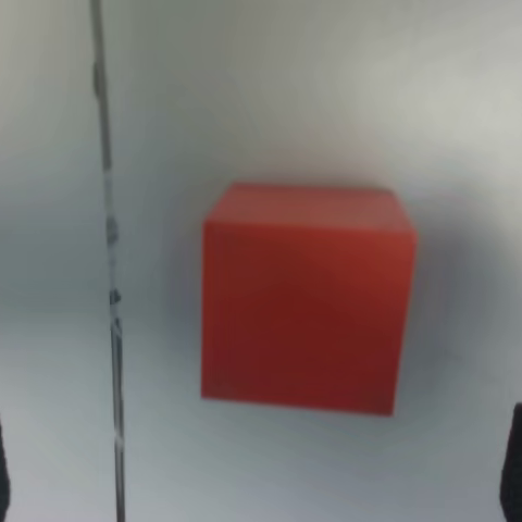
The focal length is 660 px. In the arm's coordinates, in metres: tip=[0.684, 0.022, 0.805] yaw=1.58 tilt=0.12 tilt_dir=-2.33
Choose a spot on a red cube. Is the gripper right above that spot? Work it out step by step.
Red cube: pixel (307, 299)
Spot straight below the gripper: (262, 397)
Gap right in the picture ≈ 0.009 m
Gap up in the picture ≈ 0.022 m
Picture right, in the arm's axes = (cos(yaw), sin(yaw)) = (cos(1.58), sin(1.58)) = (-0.009, 1.000)
Picture up, in the arm's axes = (-sin(yaw), cos(yaw)) = (-1.000, -0.009)
Move = gap right × picture right + gap up × picture up = 0.009 × (-0.009, 1.000) + 0.022 × (-1.000, -0.009) = (-0.022, 0.009) m
Target = tip + move = (0.684, 0.022) + (-0.022, 0.009) = (0.662, 0.031) m
Distance to move = √((-0.022)² + 0.009²) = 0.024 m
Lined up (within 0.02 m)? 0.024 ≥ 0.02, so no
